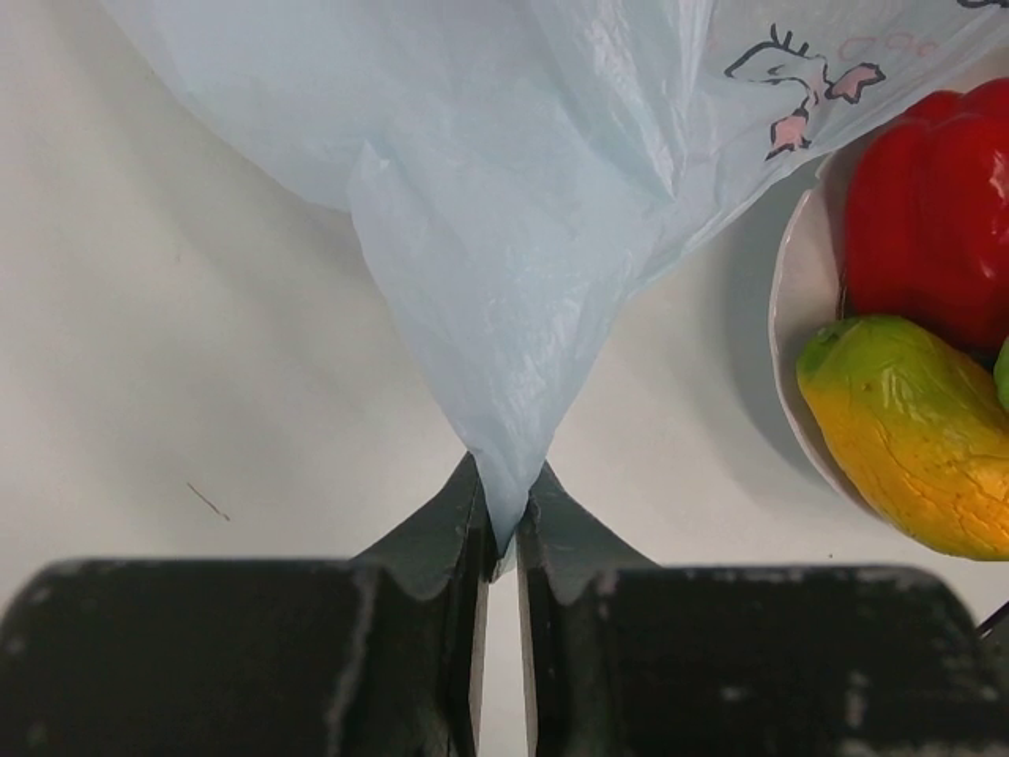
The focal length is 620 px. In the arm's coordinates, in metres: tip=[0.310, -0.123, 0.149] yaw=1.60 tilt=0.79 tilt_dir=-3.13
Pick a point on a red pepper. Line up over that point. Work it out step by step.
Red pepper: pixel (926, 213)
Spot straight below the gripper: (503, 394)
Error right in the picture ≈ 0.145 m
Error up in the picture ≈ 0.068 m
Picture right, in the arm's axes = (cos(yaw), sin(yaw)) = (cos(1.60), sin(1.60)) = (-0.029, 1.000)
Picture up, in the arm's axes = (-sin(yaw), cos(yaw)) = (-1.000, -0.029)
Move = error right × picture right + error up × picture up = 0.145 × (-0.029, 1.000) + 0.068 × (-1.000, -0.029) = (-0.072, 0.143) m
New position = tip + move = (0.310, -0.123) + (-0.072, 0.143) = (0.238, 0.020) m
Distance to move = √((-0.072)² + 0.143²) = 0.160 m
Lined up to begin with (within 0.02 m)? 0.160 ≥ 0.02, so no
